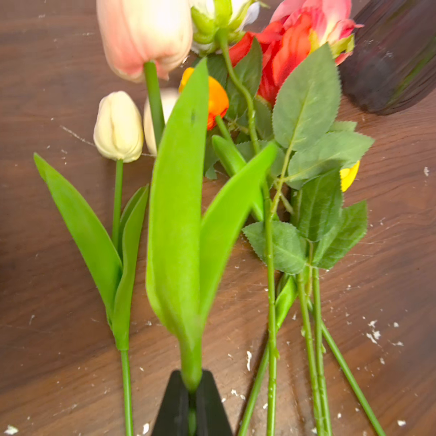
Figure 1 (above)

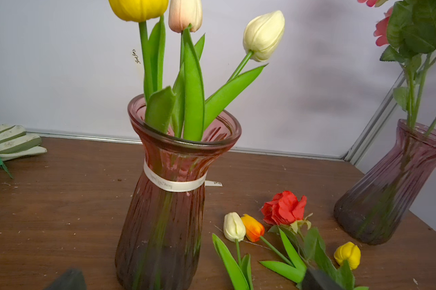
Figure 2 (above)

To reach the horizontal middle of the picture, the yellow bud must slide left.
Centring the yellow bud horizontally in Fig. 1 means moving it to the right.
